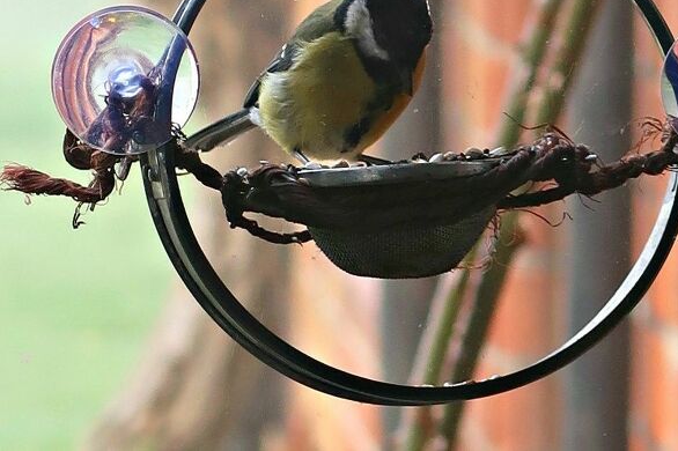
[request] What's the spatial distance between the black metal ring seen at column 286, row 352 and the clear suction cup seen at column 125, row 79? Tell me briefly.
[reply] I get 11.0 cm.
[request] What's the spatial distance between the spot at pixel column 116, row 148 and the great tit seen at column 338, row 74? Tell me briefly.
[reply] I get 13.8 cm.
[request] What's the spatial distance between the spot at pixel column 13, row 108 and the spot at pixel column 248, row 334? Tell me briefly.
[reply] I get 28.1 cm.
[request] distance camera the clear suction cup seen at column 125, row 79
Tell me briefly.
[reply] 55.5 cm from the camera.
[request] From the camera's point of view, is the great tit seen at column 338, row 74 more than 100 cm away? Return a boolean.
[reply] false
